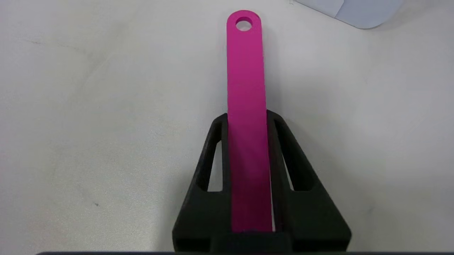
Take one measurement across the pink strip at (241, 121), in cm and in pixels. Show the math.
True span ≈ 2.0 cm
Edge pixels: (227, 122), (266, 120)
Span in pixels = sqrt((266 - 227)^2 + (122 - 120)^2) = 39 px
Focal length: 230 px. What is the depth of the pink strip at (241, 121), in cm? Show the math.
Depth = focal length * true span / span in pixels = 230 * 2.0 / 39 = 11.8 cm
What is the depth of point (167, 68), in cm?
13.6
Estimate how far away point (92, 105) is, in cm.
13.0
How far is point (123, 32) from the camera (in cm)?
14.1
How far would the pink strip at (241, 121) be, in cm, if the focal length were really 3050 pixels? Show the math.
Depth = focal length * true span / span in pixels = 3050 * 2.0 / 39 = 156.4 cm
